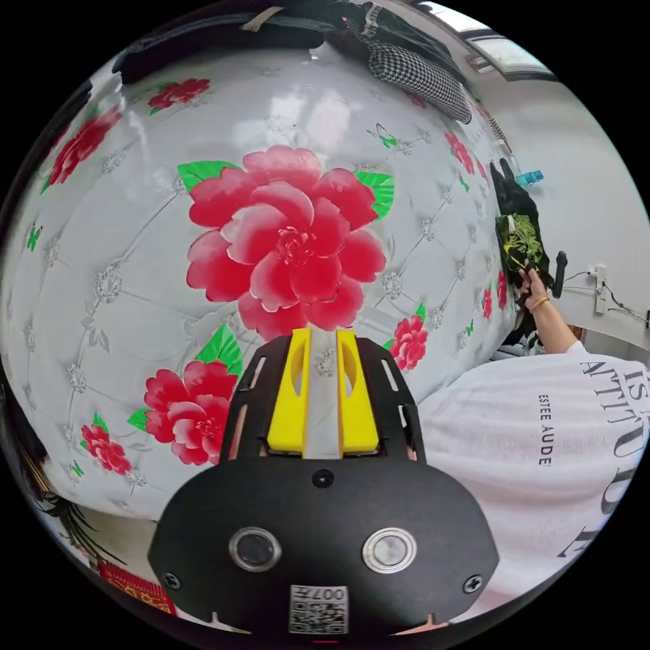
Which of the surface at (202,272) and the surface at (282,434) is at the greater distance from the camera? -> the surface at (202,272)
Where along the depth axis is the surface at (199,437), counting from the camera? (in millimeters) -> about 154 millimeters
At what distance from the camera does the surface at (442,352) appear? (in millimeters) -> about 298 millimeters
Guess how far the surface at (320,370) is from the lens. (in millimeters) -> about 197 millimeters
